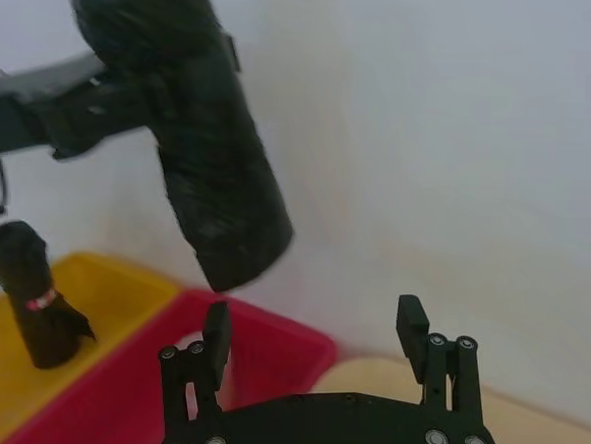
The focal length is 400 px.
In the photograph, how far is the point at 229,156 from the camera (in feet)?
0.616

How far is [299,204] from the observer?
0.331 metres

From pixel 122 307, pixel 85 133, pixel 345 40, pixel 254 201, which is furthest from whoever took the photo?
pixel 122 307

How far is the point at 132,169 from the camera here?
41.8cm

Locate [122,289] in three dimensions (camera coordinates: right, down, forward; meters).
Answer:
(-0.207, 0.081, 0.477)

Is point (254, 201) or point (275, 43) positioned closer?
point (254, 201)

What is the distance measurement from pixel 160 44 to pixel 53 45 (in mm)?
323

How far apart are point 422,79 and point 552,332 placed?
190mm

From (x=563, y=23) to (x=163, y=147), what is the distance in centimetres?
20.5

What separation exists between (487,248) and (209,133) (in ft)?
0.650

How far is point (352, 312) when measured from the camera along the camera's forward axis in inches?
13.91

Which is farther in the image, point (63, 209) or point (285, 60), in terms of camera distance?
point (63, 209)

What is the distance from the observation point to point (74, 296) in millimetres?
508

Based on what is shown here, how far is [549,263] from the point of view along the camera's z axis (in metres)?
0.250

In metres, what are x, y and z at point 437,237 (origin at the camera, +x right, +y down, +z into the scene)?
(0.101, 0.011, 0.282)

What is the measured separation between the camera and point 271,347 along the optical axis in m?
0.397

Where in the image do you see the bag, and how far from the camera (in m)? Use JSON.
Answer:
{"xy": [210, 172], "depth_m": 0.188}

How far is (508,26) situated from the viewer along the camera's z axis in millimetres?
208
